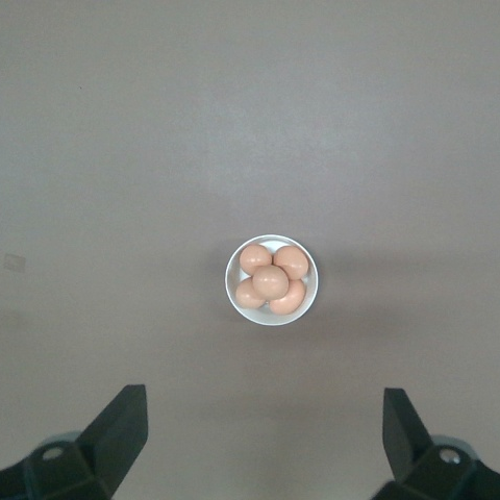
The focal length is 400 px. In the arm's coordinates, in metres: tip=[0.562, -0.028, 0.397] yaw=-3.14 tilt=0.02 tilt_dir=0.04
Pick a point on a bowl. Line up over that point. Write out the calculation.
Bowl: pixel (273, 242)
Going straight down, the gripper lands at: (290, 266)
Offset right in the image ≈ -0.022 m
Offset up in the image ≈ 0.029 m
Image right, in the arm's axes = (cos(yaw), sin(yaw)) = (cos(-3.14), sin(-3.14)) = (-1.000, -0.002)
Image up, in the arm's axes = (-sin(yaw), cos(yaw)) = (0.002, -1.000)
Move = offset right · image right + offset up · image up = -0.022 · (-1.000, -0.002) + 0.029 · (0.002, -1.000) = (0.022, -0.029) m
New position = tip + move = (0.562, -0.028) + (0.022, -0.029) = (0.584, -0.057) m
Length of the move = √(0.022² + (-0.029)²) = 0.036 m
Lined up before the move (within 0.02 m)? 0.036 ≥ 0.02, so no
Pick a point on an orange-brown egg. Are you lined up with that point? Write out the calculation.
Orange-brown egg: pixel (289, 302)
Going straight down, the gripper lands at: (290, 266)
Offset right in the image ≈ -0.002 m
Offset up in the image ≈ -0.047 m
Image right, in the arm's axes = (cos(yaw), sin(yaw)) = (cos(-3.14), sin(-3.14)) = (-1.000, -0.002)
Image up, in the arm's axes = (-sin(yaw), cos(yaw)) = (0.002, -1.000)
Move = offset right · image right + offset up · image up = -0.002 · (-1.000, -0.002) + (-0.047) · (0.002, -1.000) = (0.002, 0.047) m
New position = tip + move = (0.562, -0.028) + (0.002, 0.047) = (0.564, 0.019) m
Length of the move = √(0.002² + 0.047²) = 0.047 m
Lined up (within 0.02 m)? 0.047 ≥ 0.02, so no
